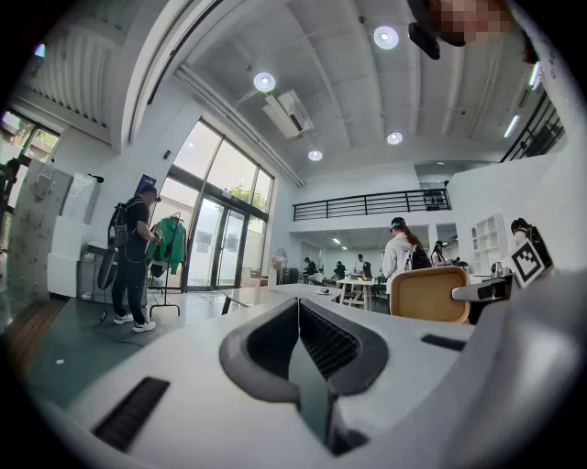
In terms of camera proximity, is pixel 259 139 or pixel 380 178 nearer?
pixel 259 139

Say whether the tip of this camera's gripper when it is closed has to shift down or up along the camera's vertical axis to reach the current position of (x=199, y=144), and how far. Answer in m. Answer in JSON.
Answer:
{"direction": "up", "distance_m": 2.234}

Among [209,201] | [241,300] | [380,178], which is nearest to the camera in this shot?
[241,300]

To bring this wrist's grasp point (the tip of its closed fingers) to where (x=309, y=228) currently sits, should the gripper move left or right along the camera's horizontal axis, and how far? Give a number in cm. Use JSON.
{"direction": "right", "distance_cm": 52.7}

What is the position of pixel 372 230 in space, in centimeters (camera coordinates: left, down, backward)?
(-261.0, -2.3, -430.8)

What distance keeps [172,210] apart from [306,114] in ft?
13.847

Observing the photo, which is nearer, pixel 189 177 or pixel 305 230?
pixel 189 177

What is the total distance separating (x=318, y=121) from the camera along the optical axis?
13.256ft

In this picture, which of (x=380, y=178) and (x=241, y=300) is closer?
(x=241, y=300)

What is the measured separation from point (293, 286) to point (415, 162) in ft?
18.839

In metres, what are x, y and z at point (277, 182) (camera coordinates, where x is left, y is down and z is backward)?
(0.671, -1.832, -5.043)

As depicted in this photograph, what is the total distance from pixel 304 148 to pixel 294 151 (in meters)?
0.400

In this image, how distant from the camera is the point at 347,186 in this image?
4942 millimetres

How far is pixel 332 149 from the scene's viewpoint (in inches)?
203.47

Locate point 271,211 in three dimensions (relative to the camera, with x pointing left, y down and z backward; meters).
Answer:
(0.858, -0.710, -4.833)

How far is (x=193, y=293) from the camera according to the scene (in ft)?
8.484

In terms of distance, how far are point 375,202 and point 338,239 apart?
2362 millimetres

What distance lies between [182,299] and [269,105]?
5.040 meters

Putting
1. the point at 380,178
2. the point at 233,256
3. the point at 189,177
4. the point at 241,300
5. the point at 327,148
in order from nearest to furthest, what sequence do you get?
the point at 241,300, the point at 189,177, the point at 233,256, the point at 380,178, the point at 327,148

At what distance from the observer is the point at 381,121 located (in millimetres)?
3626

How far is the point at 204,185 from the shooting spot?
293.2 centimetres

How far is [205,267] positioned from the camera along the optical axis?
2.992 meters

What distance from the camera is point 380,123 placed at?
12.166 feet

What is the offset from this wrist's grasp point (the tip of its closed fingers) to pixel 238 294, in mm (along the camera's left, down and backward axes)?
(387, 368, -722)

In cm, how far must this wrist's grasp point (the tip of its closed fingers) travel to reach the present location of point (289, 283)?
441.1

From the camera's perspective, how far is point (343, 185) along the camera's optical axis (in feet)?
16.501

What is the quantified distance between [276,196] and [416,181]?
197.73 inches
